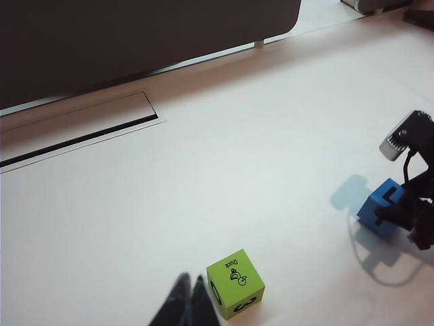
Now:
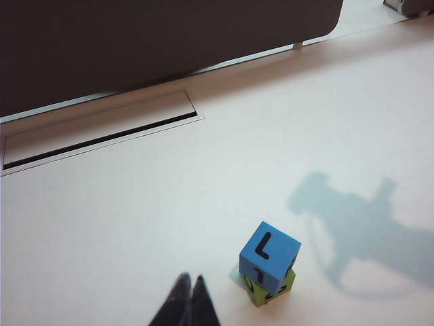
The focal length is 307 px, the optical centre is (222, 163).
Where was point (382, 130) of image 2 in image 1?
[344, 127]
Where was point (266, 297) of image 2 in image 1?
[235, 310]
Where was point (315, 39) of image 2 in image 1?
[276, 37]
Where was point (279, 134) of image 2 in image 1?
[243, 135]
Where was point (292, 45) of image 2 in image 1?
[253, 44]
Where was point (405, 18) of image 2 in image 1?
[361, 16]
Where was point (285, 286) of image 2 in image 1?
[254, 298]
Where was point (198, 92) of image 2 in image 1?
[157, 94]
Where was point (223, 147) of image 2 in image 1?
[186, 151]
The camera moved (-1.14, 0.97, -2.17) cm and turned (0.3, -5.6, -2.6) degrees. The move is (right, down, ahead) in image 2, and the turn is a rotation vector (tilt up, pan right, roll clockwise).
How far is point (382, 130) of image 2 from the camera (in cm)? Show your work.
In image 1: (344, 127)
Lens distortion: small
Corrected for the turn = (344, 127) rotated by (-0.3, 5.6, 2.6) degrees = (382, 134)
Disparity in y = 134 − 130 = 4 px, too small to triangulate
Depth ≈ 59.3 cm
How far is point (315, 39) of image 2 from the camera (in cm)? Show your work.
In image 1: (276, 37)
Lens distortion: small
Corrected for the turn = (276, 37) rotated by (-0.3, 5.6, 2.6) degrees = (313, 39)
Disparity in x = 313 − 315 = -2 px, too small to triangulate
Depth ≈ 82.1 cm
